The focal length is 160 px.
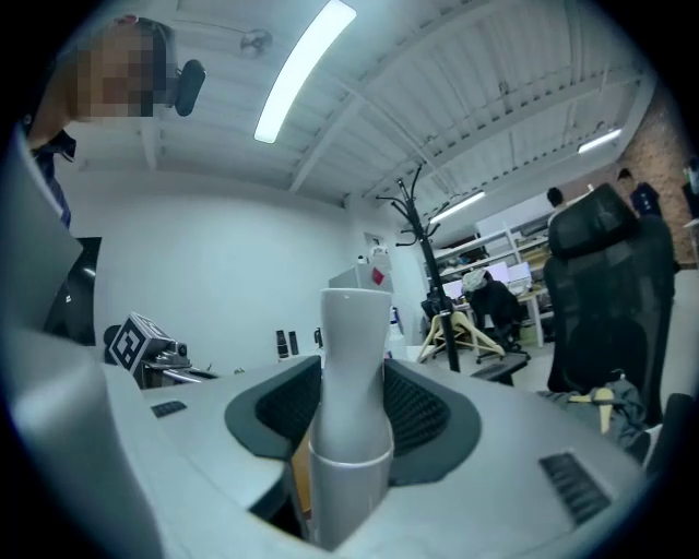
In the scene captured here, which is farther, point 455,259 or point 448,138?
point 455,259

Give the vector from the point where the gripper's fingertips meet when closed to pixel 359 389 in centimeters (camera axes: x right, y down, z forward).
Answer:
(1.3, 1.7, -1.4)

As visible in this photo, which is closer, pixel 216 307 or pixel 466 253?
pixel 216 307

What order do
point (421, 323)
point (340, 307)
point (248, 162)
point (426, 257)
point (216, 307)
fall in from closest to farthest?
point (340, 307) < point (426, 257) < point (216, 307) < point (248, 162) < point (421, 323)

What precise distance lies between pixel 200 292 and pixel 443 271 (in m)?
4.18

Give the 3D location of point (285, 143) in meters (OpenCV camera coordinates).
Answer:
(-0.718, -1.488, 1.479)

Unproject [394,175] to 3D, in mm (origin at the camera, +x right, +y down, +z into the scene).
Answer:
(690, -1584, 2291)

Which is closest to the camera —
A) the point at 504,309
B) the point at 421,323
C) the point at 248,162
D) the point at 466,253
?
the point at 504,309

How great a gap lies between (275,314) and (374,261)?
1.48 meters

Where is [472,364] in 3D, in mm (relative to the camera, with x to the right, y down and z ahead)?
(1623, 1157, 1764)

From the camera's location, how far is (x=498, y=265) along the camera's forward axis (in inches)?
84.12

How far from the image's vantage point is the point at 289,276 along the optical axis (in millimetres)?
1716

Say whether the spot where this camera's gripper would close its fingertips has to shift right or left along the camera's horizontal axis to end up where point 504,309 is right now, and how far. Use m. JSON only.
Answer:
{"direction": "right", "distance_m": 1.620}

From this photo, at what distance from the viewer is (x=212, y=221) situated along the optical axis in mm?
1310

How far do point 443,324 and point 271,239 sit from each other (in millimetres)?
1752

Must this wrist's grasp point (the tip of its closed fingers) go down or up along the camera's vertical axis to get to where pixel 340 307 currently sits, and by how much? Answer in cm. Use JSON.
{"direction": "up", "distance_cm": 3.4}

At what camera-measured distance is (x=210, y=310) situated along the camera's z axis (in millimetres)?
1142

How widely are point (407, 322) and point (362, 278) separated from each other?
61.89 inches

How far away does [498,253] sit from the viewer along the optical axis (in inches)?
110.82

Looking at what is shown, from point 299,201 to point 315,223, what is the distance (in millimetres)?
375

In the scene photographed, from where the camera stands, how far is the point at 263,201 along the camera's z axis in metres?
1.74

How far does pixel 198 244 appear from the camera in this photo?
118.7 cm

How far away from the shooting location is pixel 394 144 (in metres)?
1.74

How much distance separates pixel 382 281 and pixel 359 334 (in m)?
1.68

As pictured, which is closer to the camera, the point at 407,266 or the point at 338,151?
the point at 338,151

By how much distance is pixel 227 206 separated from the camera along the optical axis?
144.3 cm

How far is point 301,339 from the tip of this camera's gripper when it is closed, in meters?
1.68
